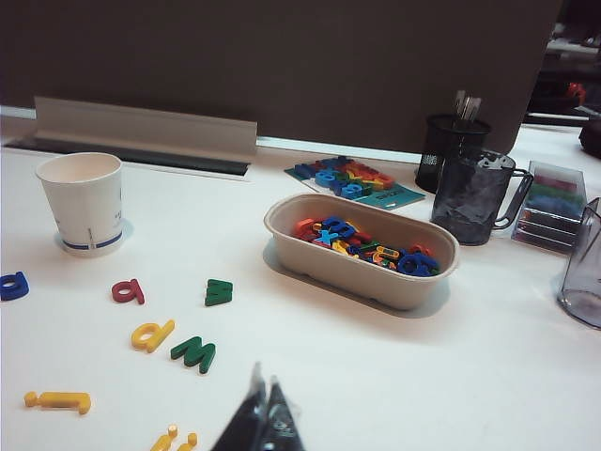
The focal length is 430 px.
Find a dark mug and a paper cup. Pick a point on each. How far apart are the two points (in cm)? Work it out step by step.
Dark mug: pixel (476, 176), depth ≈ 47.0 cm
Paper cup: pixel (80, 182), depth ≈ 37.3 cm
Difference in the image plane ≈ 38.4 cm
Depth difference = 47.0 - 37.3 = 9.7 cm
Distance = sqrt(difference in the image plane^2 + depth difference^2) = sqrt(38.4^2 + 9.7^2) = 39.6 cm
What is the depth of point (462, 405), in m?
0.306
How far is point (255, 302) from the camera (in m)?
0.385
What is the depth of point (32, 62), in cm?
70.6
